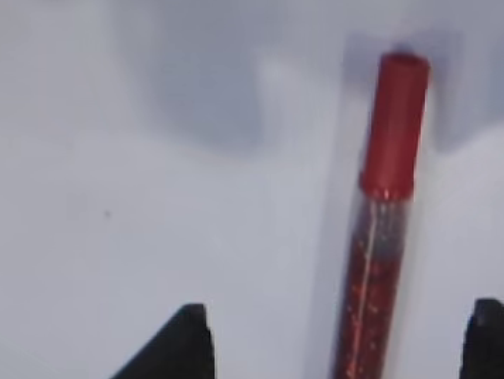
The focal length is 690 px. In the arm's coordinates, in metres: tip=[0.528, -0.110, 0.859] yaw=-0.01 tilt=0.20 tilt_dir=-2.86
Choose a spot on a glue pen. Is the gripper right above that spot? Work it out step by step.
Glue pen: pixel (373, 272)
Where the gripper would land: (369, 186)
Offset right in the picture ≈ 0.002 m
Offset up in the picture ≈ -0.024 m
Picture right, in the arm's axes = (cos(yaw), sin(yaw)) = (cos(-0.01), sin(-0.01)) = (1.000, -0.010)
Picture up, in the arm's axes = (-sin(yaw), cos(yaw)) = (0.010, 1.000)
Move = offset right * picture right + offset up * picture up = 0.002 * (1.000, -0.010) + (-0.024) * (0.010, 1.000) = (0.002, -0.024) m
Target = tip + move = (0.528, -0.110) + (0.002, -0.024) = (0.530, -0.134) m
Length of the move = sqrt(0.002^2 + (-0.024)^2) = 0.024 m
Lined up (within 0.02 m)? 0.024 >= 0.02, so no
